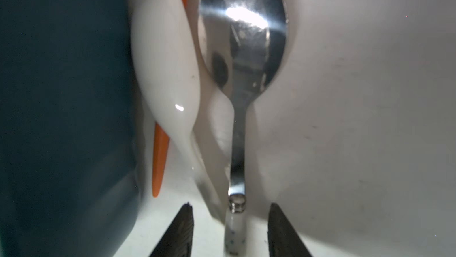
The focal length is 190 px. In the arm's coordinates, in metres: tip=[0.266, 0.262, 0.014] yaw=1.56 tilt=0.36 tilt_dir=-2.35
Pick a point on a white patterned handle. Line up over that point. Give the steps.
White patterned handle: pixel (235, 238)
Spot straight below the gripper: (225, 215)
Gap right in the image ≈ 0.007 m
Gap up in the image ≈ -0.007 m
Image right, in the arm's axes = (cos(yaw), sin(yaw)) = (cos(1.56), sin(1.56)) = (0.011, 1.000)
Image up, in the arm's axes = (-sin(yaw), cos(yaw)) = (-1.000, 0.011)
Move = gap right · image right + gap up · image up = 0.007 · (0.011, 1.000) + (-0.007) · (-1.000, 0.011) = (0.007, 0.007) m
Target = tip + move = (0.266, 0.262) + (0.007, 0.007) = (0.273, 0.269) m
Length of the move = √(0.007² + 0.007²) = 0.010 m
Lined up to begin with (within 0.02 m)? 0.010 < 0.02, so yes
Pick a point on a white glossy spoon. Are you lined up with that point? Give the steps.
White glossy spoon: pixel (166, 60)
Spot straight below the gripper: (225, 215)
Gap right in the image ≈ -0.022 m
Gap up in the image ≈ 0.069 m
Image right, in the arm's axes = (cos(yaw), sin(yaw)) = (cos(1.56), sin(1.56)) = (0.011, 1.000)
Image up, in the arm's axes = (-sin(yaw), cos(yaw)) = (-1.000, 0.011)
Move = gap right · image right + gap up · image up = -0.022 · (0.011, 1.000) + 0.069 · (-1.000, 0.011) = (-0.069, -0.021) m
Target = tip + move = (0.266, 0.262) + (-0.069, -0.021) = (0.197, 0.241) m
Length of the move = √((-0.069)² + (-0.021)²) = 0.072 m
Lined up (within 0.02 m)? 0.072 ≥ 0.02, so no
